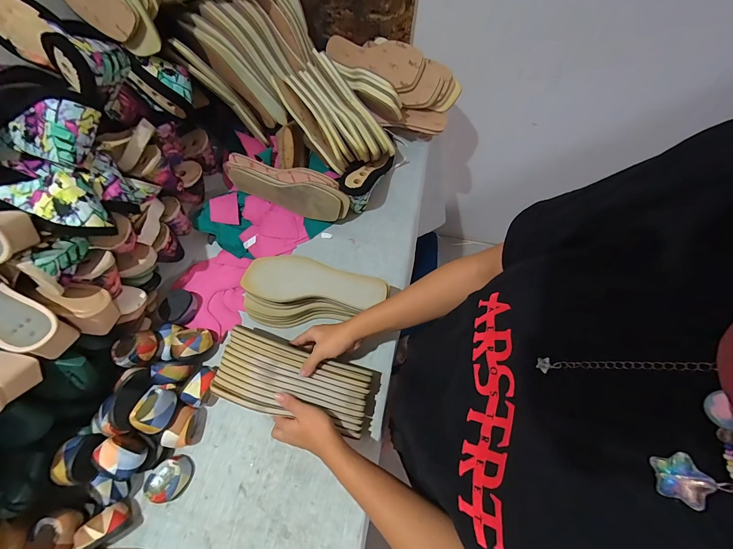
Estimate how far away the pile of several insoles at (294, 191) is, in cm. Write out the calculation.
Opposite edges: (227, 161), (349, 210)
Physical size ≈ 27.2 cm
Size in pixels = √((349 − 227)² + (210 − 161)²) = 131 px
Focal length ≈ 310 px
Distance from the camera = focal length × physical size ÷ size in pixels = 310 × 27.2 ÷ 131 = 64.4 cm
